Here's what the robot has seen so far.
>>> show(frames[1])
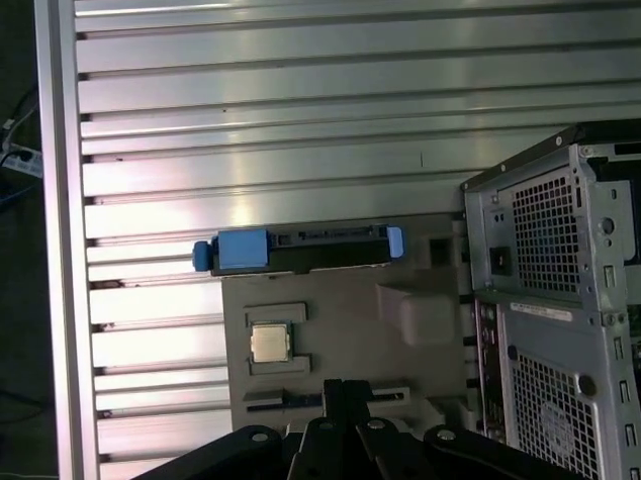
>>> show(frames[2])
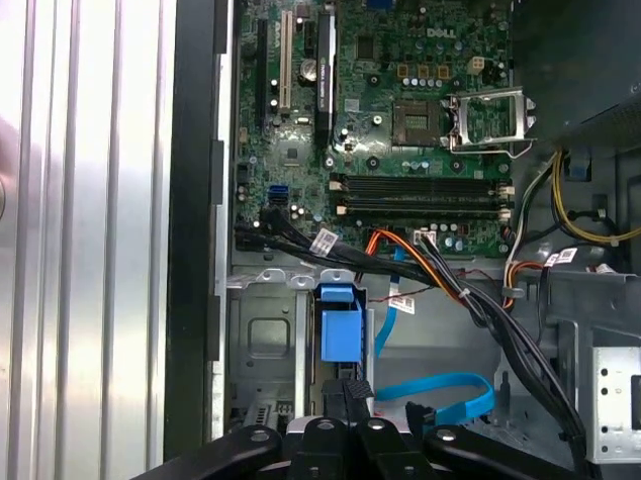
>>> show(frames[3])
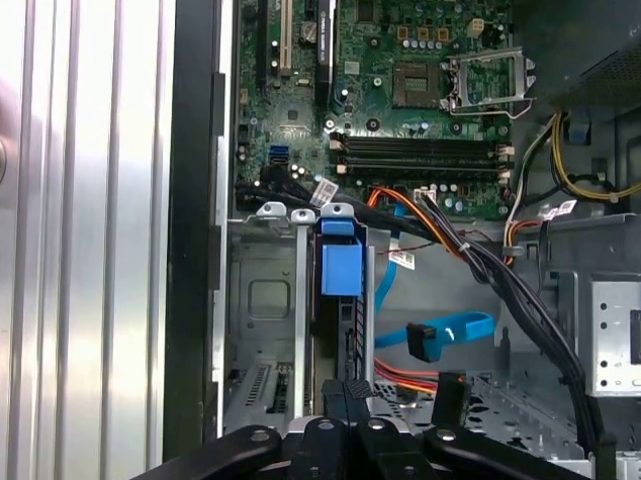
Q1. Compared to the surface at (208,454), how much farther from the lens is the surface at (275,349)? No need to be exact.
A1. 260 mm

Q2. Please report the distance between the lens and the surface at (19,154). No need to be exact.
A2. 360 mm

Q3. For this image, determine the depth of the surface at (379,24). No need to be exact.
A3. 362 mm

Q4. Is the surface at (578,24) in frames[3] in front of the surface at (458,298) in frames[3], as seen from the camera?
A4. yes

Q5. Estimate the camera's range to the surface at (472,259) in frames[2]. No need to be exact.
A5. 365 mm

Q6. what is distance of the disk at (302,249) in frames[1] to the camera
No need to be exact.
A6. 224 mm

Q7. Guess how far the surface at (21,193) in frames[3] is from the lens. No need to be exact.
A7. 358 mm

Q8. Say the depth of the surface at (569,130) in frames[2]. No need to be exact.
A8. 296 mm

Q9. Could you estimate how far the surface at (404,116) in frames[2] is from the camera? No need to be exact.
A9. 358 mm

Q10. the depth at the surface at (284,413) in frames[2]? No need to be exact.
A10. 330 mm

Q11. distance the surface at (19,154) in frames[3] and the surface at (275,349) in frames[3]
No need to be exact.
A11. 293 mm

